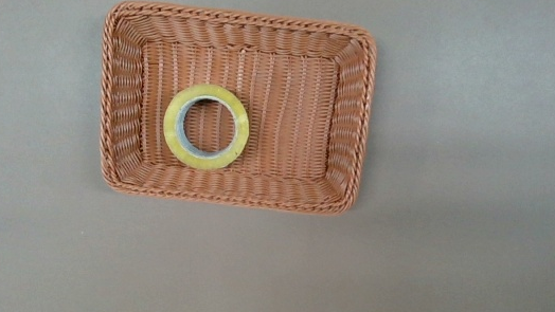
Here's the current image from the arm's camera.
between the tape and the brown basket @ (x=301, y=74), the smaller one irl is the tape.
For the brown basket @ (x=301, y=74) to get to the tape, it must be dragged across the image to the left.
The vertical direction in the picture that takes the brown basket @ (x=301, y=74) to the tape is down.
